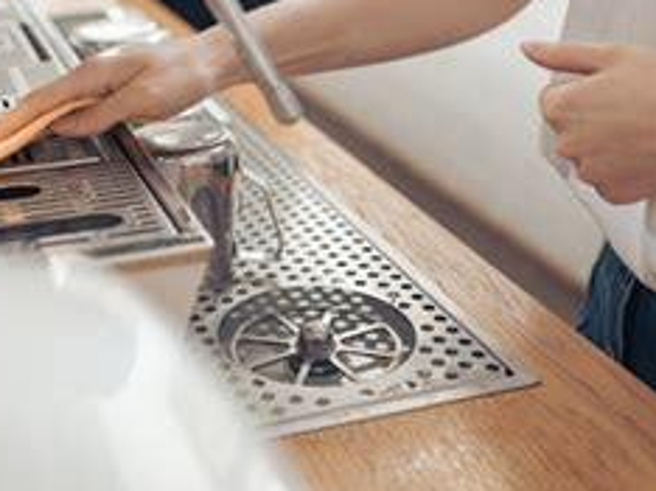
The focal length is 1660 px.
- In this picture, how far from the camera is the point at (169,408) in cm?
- Around 76.6 centimetres.
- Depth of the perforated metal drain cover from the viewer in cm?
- Roughly 122.7 centimetres from the viewpoint.
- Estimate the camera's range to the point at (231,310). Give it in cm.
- Depth: 123.2 centimetres.
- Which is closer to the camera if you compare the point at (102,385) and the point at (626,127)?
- Pretty sure it's the point at (102,385).
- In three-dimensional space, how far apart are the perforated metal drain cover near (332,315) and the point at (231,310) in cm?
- Estimated: 7.4 centimetres.
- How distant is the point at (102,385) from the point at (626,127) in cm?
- It's about 49.0 centimetres.
